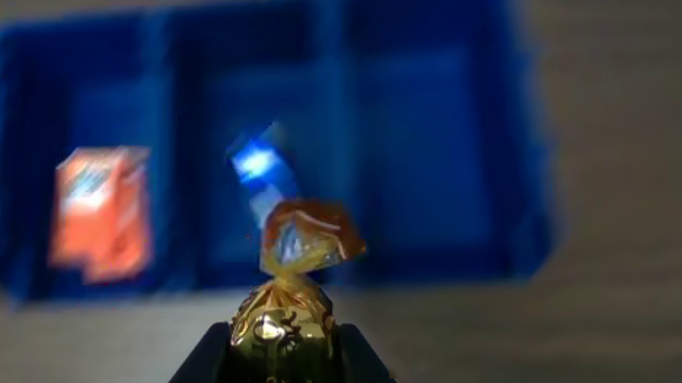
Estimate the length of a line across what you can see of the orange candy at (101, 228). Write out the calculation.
Physical size ≈ 8.4 cm
Opposite edges: (101, 147), (101, 283)
Size in the image = 283 − 147 = 136 px
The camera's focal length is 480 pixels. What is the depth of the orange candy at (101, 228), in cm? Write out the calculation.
Distance = focal length × physical size ÷ size in the image = 480 × 8.4 ÷ 136 = 29.6 cm
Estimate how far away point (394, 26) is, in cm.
29.8
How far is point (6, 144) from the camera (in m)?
0.27
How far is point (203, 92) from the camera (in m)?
0.34
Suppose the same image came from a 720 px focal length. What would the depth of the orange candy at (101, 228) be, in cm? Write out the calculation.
Distance = focal length × physical size ÷ size in the image = 720 × 8.4 ÷ 136 = 44.5 cm
